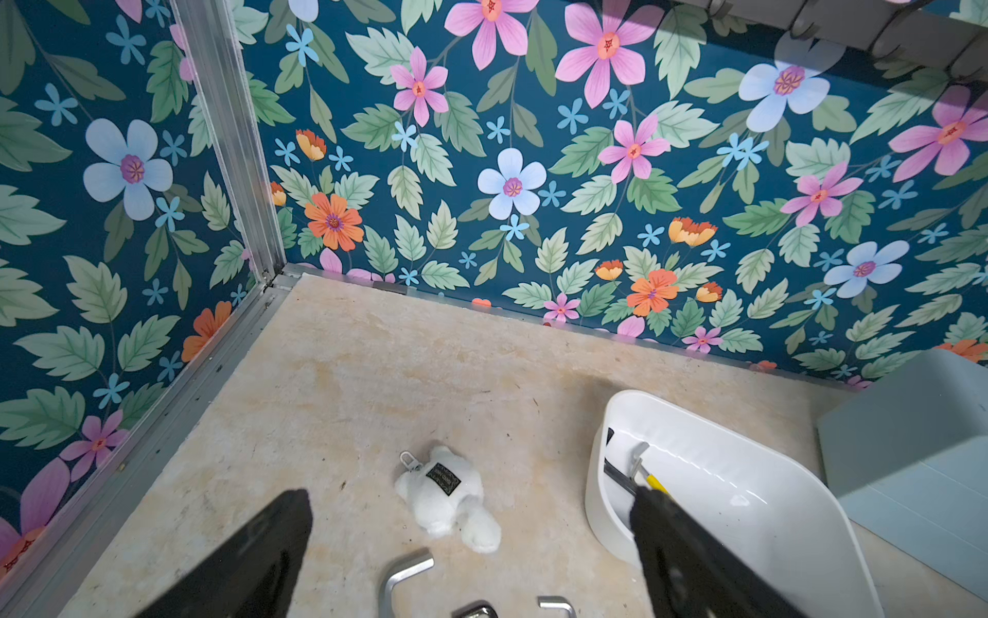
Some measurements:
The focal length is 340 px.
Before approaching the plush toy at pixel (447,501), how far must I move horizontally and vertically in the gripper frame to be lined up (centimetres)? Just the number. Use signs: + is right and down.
(-2.8, 19.2)

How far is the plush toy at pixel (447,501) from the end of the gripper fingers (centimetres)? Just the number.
23.9

